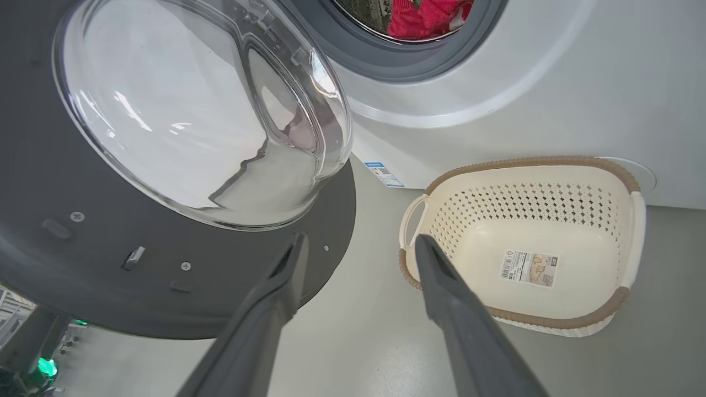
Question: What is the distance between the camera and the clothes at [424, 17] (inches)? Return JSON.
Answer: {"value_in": 15.5}

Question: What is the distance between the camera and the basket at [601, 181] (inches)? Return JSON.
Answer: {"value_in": 13.5}

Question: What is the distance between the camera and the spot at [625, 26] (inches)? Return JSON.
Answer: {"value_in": 8.5}

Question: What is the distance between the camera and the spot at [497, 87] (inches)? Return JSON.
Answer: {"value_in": 13.9}

